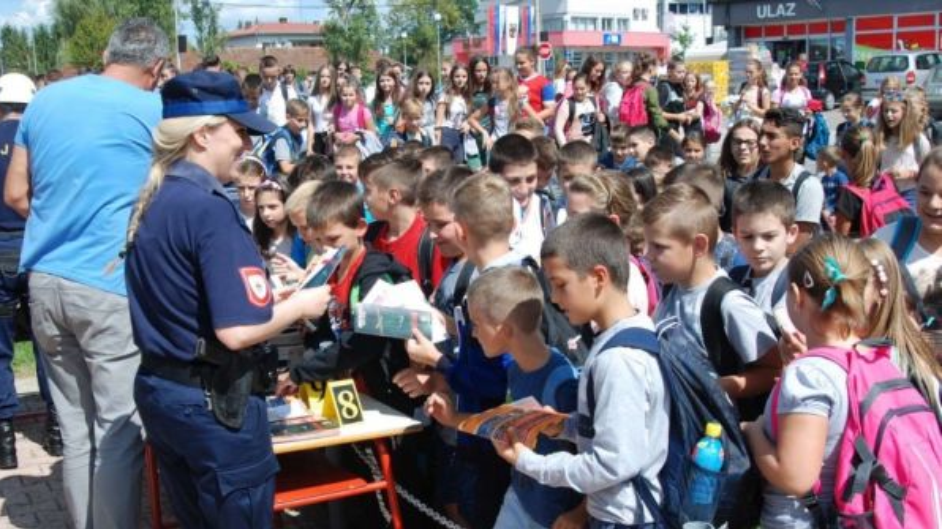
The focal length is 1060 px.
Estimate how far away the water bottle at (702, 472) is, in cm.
300.6
